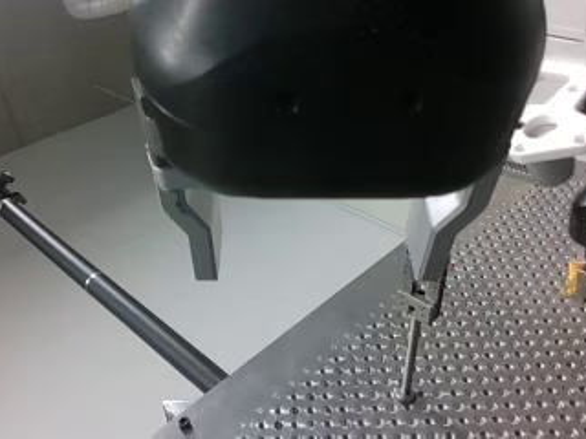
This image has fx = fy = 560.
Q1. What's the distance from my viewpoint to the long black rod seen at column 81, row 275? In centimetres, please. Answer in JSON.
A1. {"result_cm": 69}

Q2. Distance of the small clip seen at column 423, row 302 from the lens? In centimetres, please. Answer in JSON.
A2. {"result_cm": 42}

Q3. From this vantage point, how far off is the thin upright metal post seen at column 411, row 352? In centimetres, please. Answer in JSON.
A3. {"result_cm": 46}

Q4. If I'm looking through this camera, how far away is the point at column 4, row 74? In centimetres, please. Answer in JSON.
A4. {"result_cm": 198}

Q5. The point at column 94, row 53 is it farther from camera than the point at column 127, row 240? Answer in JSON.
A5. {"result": true}

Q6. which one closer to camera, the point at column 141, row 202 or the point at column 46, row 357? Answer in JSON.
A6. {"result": "point at column 46, row 357"}

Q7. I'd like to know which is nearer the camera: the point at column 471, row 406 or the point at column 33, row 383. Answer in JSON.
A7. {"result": "point at column 471, row 406"}

